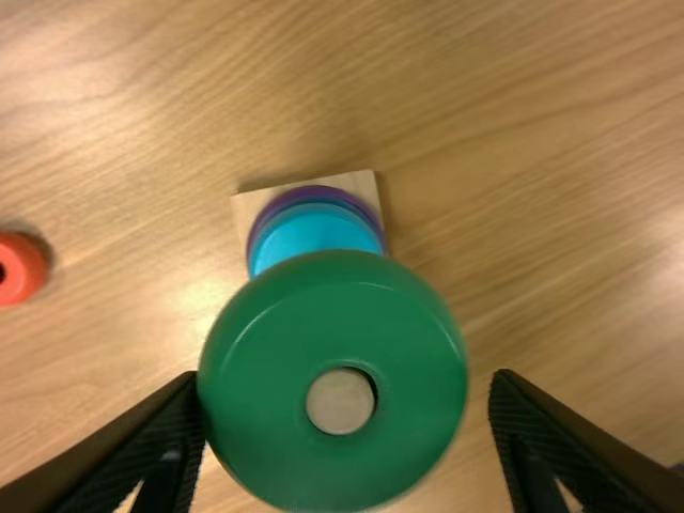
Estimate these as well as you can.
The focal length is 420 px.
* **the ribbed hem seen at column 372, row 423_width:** no ribbed hem in view
* **pixel of the peg:** column 339, row 402
